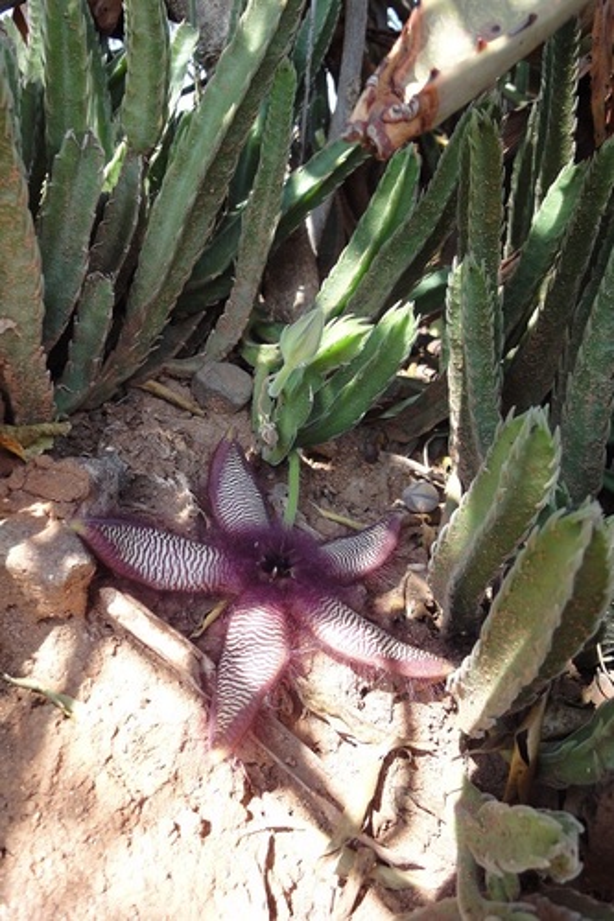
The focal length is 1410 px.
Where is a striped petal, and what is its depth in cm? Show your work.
Position in the image: (247, 669)
Opposite edges: (220, 759), (264, 594)
Size in pixels = sqrt((264 - 220)^2 + (759 - 594)^2) = 171 px
Physical size: about 6.0 cm
Depth = focal length * physical size / size in pixels = 1410 * 6.0 / 171 = 49.5 cm
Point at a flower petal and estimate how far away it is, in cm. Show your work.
Position in the image: (159, 557)
Opposite edges: (72, 527), (240, 584)
Size in pixels = sqrt((240 - 72)^2 + (584 - 527)^2) = 177 px
Physical size: about 6.5 cm
Depth = focal length * physical size / size in pixels = 1410 * 6.5 / 177 = 51.8 cm
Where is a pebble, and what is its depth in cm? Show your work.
Position in the image: (222, 385)
Opposite edges: (192, 382), (251, 389)
Size in pixels = sqrt((251 - 192)^2 + (389 - 382)^2) = 59 px
Physical size: about 2.6 cm
Depth = focal length * physical size / size in pixels = 1410 * 2.6 / 59 = 62.1 cm
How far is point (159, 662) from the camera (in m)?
0.497
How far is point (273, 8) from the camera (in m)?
0.550
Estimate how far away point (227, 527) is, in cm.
54.0
